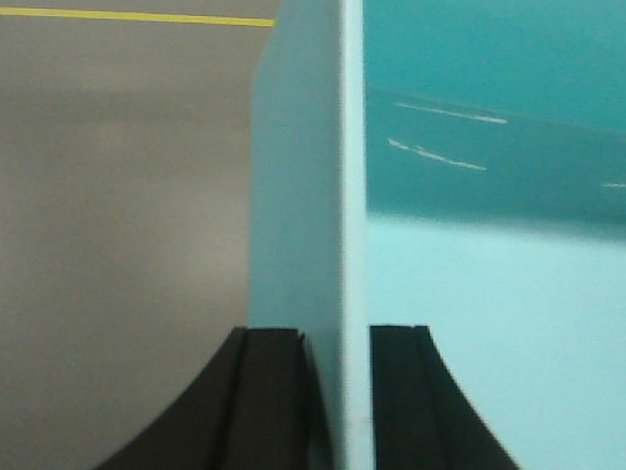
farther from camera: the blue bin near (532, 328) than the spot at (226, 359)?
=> Yes
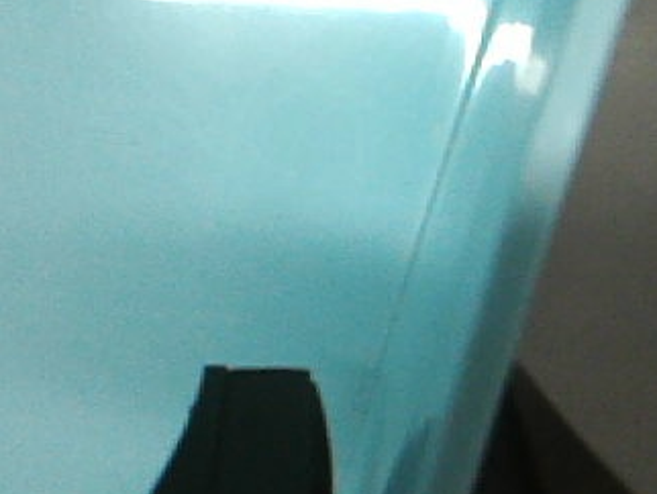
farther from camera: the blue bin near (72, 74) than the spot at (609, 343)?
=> No
